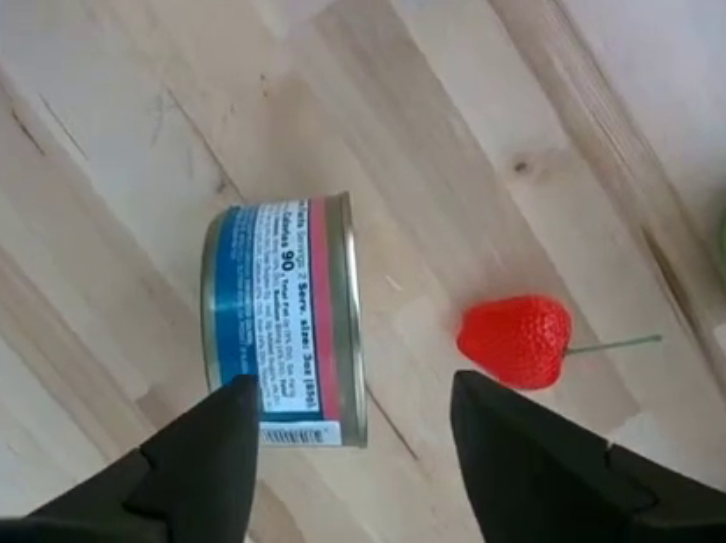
Question: distance from fingertips to the stem?
Answer: approximately 193 mm

Question: Could you work out how far sideways the hand has to go to line up with the can?
Answer: left: 20 mm

Question: Forward distance along the gripper's pointing direction, fingertips to the can?
Answer: approximately 52 mm

